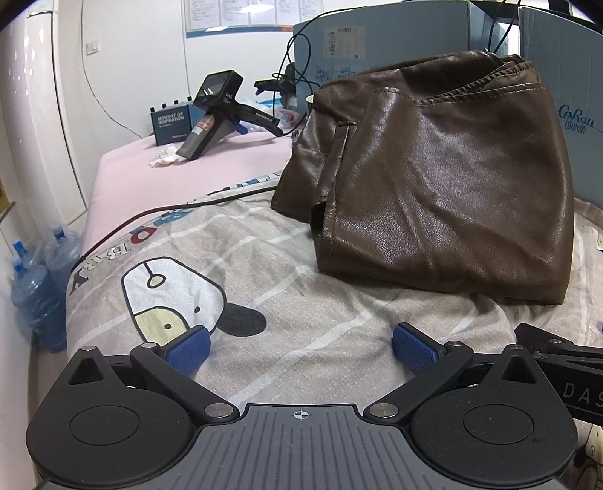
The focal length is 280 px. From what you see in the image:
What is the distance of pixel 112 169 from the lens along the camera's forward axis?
0.491m

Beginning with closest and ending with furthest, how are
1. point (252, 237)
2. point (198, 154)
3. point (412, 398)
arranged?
point (412, 398)
point (252, 237)
point (198, 154)

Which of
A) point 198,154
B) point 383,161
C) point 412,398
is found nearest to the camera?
point 412,398

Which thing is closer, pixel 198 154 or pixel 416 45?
pixel 416 45

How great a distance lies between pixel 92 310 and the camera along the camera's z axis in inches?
5.64

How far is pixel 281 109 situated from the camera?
65.1 centimetres

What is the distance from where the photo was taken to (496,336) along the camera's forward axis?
0.121 meters

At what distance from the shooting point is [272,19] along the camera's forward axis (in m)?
1.474

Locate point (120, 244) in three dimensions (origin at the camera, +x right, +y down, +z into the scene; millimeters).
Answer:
(-157, -12, 203)

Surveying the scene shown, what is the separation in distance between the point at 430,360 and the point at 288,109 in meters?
0.727

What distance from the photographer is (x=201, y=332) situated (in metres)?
0.124

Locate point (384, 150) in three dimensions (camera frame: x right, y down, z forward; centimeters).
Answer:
(4.8, -6.4, 15.4)

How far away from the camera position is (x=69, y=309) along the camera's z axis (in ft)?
0.490

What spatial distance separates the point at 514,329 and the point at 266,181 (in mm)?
264

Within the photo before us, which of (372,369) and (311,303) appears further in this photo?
(311,303)

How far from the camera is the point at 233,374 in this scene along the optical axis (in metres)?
0.121

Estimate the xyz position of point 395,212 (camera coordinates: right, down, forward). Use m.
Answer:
(0.051, -0.026, 0.150)

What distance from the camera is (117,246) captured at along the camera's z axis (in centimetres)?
20.1

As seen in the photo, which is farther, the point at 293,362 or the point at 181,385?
the point at 293,362

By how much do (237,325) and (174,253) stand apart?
8.5 cm

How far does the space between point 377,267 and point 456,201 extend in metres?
0.063

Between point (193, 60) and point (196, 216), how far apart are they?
176.2 cm

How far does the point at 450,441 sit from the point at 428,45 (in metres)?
0.468
